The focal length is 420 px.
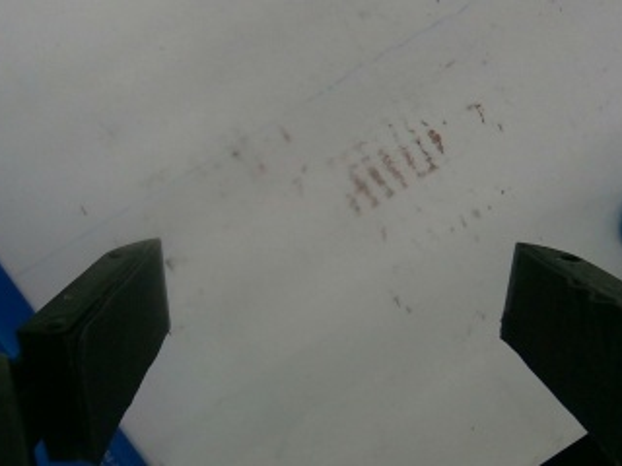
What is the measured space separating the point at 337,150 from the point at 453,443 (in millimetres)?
214

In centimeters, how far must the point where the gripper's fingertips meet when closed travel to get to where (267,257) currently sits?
14.8

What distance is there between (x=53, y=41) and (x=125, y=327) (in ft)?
0.73

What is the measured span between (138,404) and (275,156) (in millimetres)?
174

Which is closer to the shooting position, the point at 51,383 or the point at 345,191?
the point at 51,383

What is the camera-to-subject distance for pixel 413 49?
261 millimetres

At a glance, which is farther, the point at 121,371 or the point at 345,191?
the point at 345,191

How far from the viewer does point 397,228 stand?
27.0 centimetres

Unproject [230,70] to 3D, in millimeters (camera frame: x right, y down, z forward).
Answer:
(-47, -95, 244)

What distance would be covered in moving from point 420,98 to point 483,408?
212 millimetres

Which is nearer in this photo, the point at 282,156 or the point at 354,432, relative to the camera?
the point at 282,156

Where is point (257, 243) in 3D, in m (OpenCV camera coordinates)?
(-0.033, 0.006, 0.256)

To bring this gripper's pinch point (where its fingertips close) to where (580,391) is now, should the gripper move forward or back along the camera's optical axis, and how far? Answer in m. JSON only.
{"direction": "back", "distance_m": 0.039}

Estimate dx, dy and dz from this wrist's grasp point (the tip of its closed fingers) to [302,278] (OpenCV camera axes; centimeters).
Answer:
(-1.0, 2.1, 14.9)

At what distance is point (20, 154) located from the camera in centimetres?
22.9

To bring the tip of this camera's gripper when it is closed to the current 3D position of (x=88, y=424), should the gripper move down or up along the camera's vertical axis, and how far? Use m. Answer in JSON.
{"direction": "down", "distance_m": 0.023}

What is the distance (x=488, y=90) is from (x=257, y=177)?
0.514ft

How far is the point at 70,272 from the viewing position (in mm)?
239

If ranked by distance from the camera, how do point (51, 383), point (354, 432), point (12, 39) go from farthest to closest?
point (354, 432) → point (12, 39) → point (51, 383)

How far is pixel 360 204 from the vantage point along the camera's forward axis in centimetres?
26.4

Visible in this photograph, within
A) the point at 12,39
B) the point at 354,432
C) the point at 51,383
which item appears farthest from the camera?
the point at 354,432

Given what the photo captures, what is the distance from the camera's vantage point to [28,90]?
22.7cm

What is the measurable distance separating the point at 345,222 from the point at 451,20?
0.14 metres

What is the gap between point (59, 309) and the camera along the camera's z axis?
6.8 cm

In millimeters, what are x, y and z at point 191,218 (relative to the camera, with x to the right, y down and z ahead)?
(-71, -9, 248)

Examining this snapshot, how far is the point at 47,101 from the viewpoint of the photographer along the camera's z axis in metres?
0.23

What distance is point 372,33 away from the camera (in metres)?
0.26
